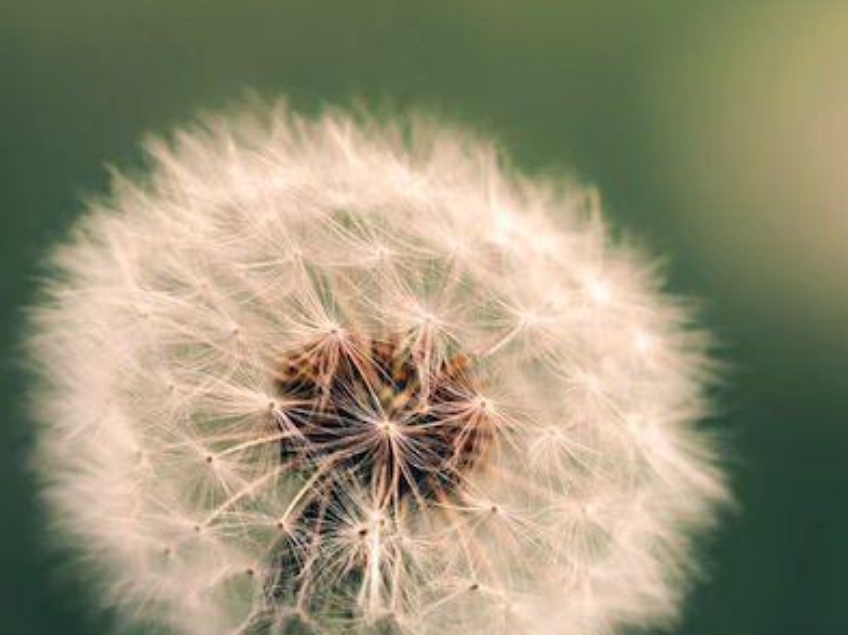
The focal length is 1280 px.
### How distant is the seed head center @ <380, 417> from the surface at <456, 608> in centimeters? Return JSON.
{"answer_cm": 1.3}

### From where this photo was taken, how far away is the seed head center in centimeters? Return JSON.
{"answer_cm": 7.8}

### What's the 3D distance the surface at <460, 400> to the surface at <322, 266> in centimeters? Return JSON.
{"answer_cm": 1.3}

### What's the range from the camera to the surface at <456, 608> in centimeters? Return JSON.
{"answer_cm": 8.1}

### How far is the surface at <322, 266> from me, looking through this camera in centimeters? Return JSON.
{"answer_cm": 8.4}

